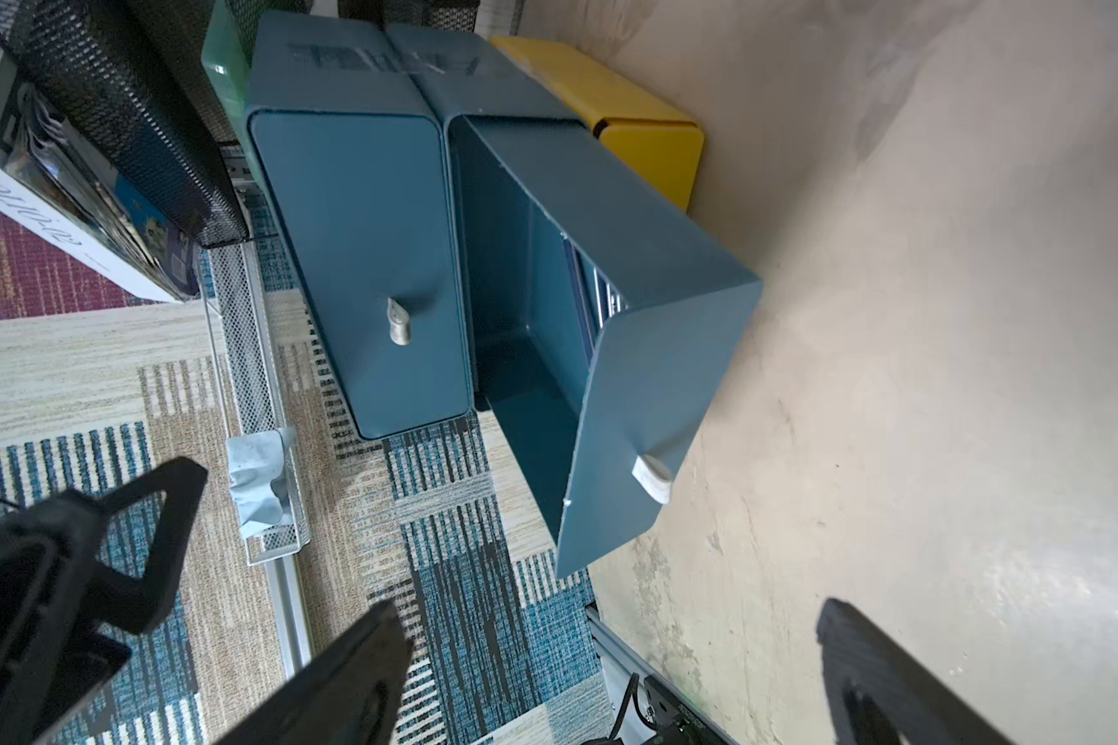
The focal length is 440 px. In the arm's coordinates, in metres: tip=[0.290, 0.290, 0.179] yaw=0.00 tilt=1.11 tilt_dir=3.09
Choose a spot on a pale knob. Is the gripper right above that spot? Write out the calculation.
Pale knob: at (652, 477)
Where the gripper would land: (1009, 445)
Offset right in the picture ≈ -0.075 m
Offset up in the picture ≈ -0.028 m
Picture right, in the arm's axes = (cos(yaw), sin(yaw)) = (cos(0.00), sin(0.00)) = (1.000, 0.000)
Picture up, in the arm's axes = (-sin(yaw), cos(yaw)) = (0.000, 1.000)
Move = offset right · picture right + offset up · picture up = -0.075 · (1.000, 0.000) + (-0.028) · (0.000, 1.000) = (-0.075, -0.028) m
New position = tip + move = (0.290, 0.290) + (-0.075, -0.028) = (0.215, 0.262) m
Length of the move = √((-0.075)² + (-0.028)²) = 0.080 m
Lined up (within 0.02 m)? 0.080 ≥ 0.02, so no
